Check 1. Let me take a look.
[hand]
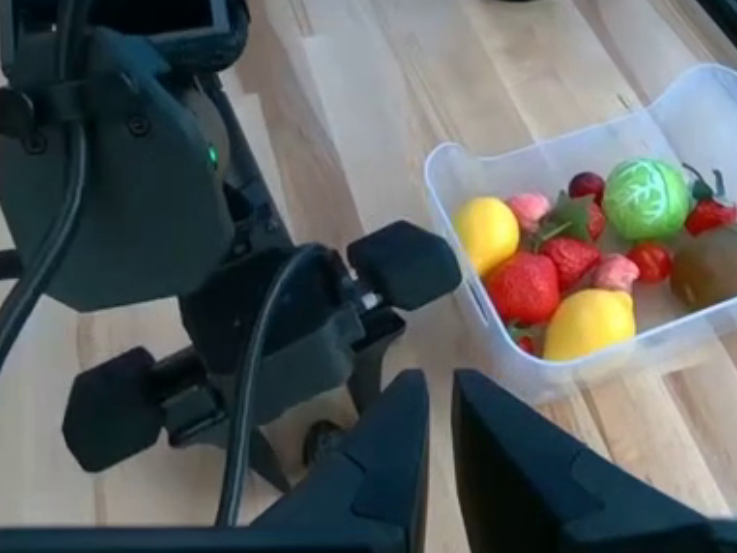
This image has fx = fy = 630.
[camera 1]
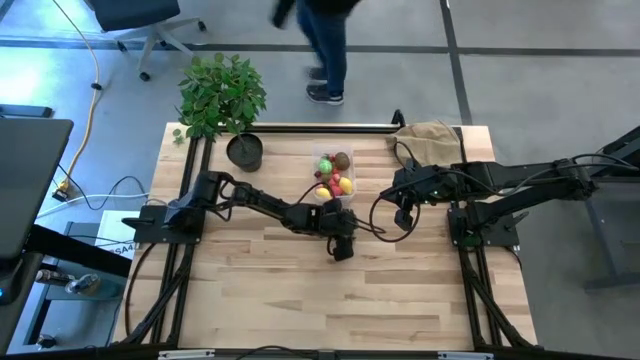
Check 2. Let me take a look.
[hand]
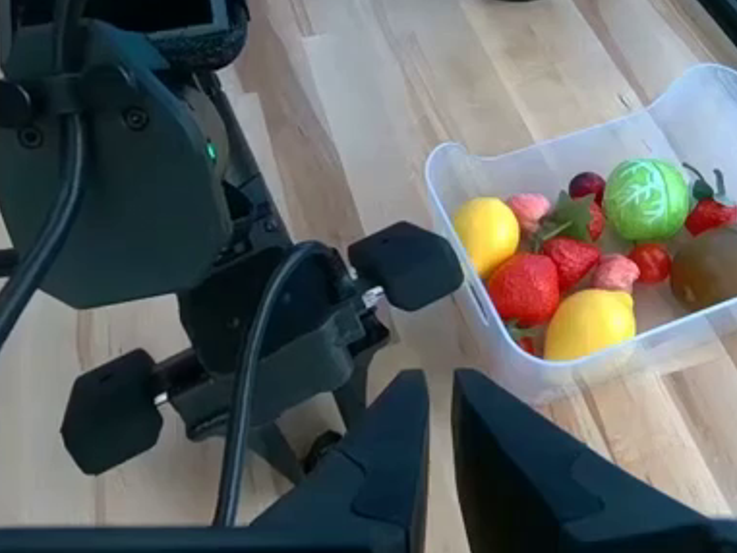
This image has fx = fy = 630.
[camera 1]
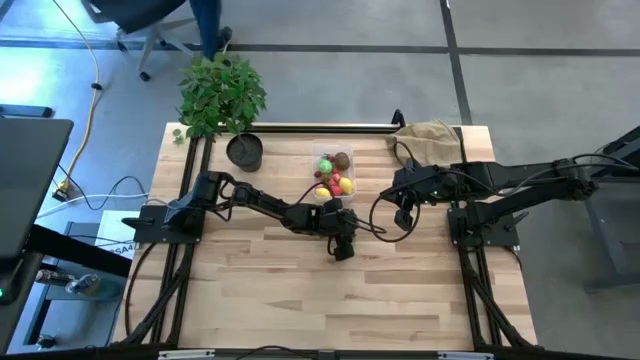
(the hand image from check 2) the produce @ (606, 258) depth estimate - 35.8cm
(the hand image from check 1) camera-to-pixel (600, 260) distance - 35.9cm
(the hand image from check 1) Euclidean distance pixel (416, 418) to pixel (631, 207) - 31.6cm
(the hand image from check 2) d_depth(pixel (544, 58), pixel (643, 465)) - 16.1cm
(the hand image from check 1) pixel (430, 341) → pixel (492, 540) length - 29.2cm
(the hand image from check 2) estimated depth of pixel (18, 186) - 17.8cm
